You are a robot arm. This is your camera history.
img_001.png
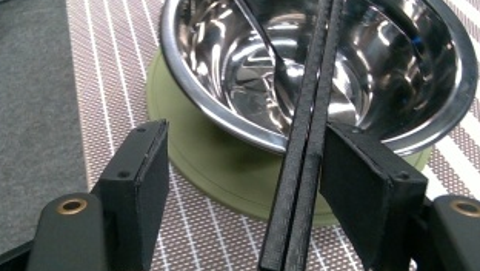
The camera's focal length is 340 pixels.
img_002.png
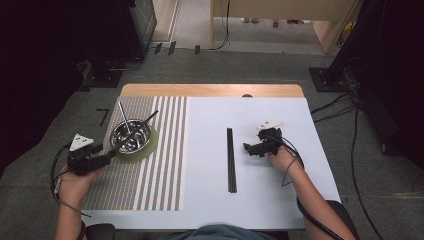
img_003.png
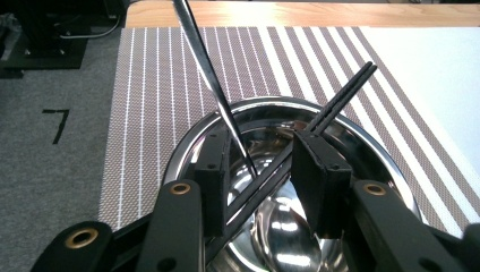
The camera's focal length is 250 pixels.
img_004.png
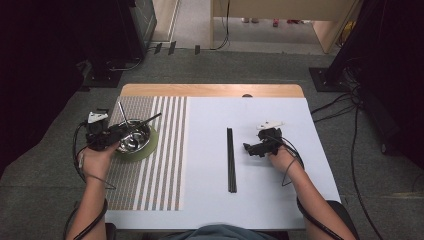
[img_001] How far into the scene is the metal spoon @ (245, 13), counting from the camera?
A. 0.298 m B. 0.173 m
B.
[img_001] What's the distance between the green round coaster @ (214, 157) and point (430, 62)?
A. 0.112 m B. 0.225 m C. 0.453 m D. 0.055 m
A.
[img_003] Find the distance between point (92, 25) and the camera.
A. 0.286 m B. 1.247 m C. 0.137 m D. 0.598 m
B.
